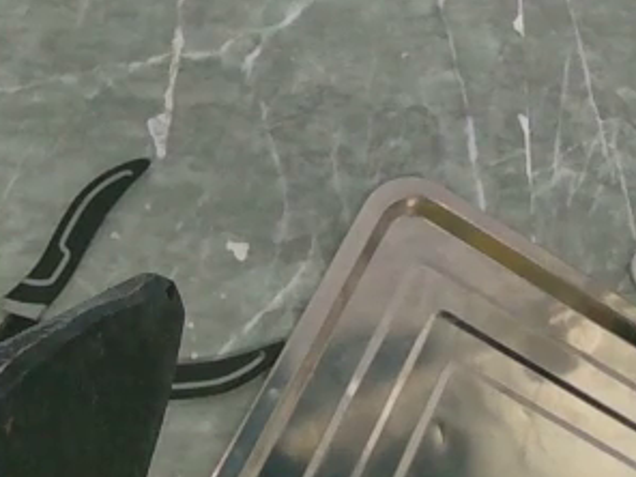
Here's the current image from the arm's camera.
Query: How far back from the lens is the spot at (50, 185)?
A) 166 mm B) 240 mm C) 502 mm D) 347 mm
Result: C
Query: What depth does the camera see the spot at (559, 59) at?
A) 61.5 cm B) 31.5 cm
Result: A
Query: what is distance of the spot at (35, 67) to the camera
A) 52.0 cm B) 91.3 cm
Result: A
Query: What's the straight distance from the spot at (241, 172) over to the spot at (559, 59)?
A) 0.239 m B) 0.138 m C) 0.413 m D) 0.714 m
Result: A
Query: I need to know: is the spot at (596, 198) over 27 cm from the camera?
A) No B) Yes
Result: B
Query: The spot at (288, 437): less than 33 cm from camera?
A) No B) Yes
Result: A
